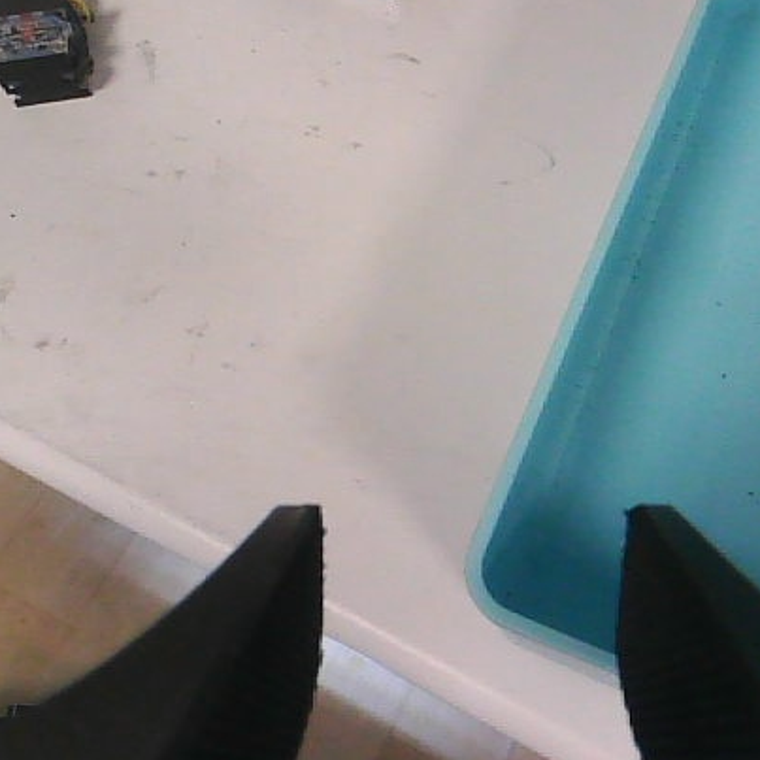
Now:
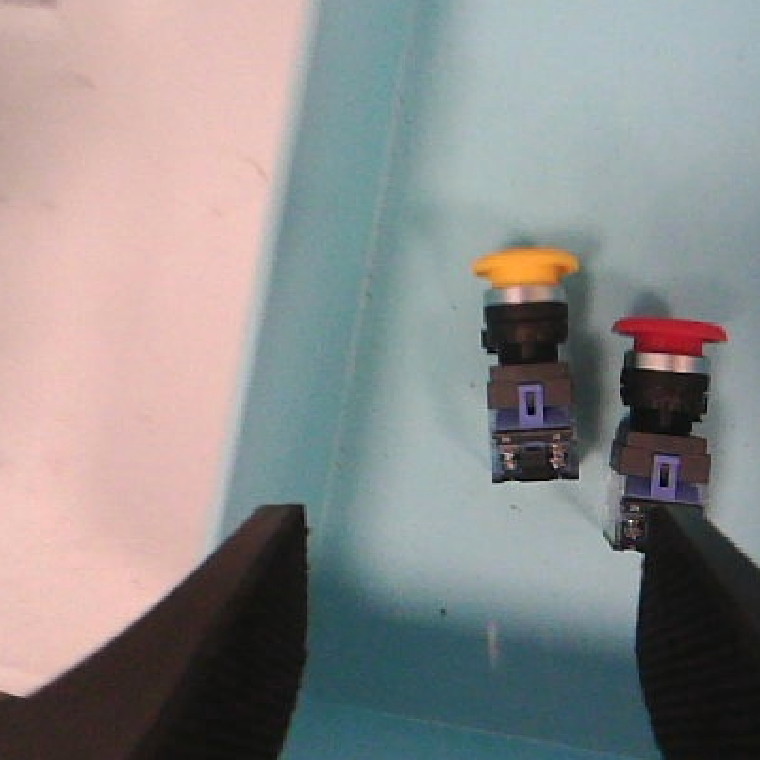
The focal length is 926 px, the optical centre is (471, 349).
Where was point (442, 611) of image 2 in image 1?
hidden
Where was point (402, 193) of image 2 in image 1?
[681, 200]
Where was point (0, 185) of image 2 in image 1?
[317, 120]
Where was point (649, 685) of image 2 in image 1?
on the gripper
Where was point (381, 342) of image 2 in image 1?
[641, 319]
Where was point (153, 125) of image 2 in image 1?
[462, 104]
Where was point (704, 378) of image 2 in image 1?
out of view
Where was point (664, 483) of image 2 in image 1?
out of view
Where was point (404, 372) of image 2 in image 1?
[659, 349]
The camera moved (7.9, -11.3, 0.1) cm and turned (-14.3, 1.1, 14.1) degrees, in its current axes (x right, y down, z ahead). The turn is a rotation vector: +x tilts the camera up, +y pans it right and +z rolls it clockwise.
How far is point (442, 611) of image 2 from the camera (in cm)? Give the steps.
Same point in image 1: hidden, so can't triangulate
Depth by eye ≈ 33.4 cm
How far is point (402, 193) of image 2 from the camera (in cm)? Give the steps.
Same point in image 1: (681, 200)
Lens distortion: small
With the camera's turn undone = (681, 200) rotated by (14.3, -1.1, -14.1) degrees = (603, -99)
Shift in y = -99 - 193 = -292 px
Pixels from centre = -99 - 349 = -448 px
Depth = (focal length · move down - pixels from centre · move ahead) / shift = (926 · (-11.3) - (-448) · 0.1) / (-292) = (-10463.8 - (-44.8)) / (-292) = -10419 / (-292) = 35.7 cm
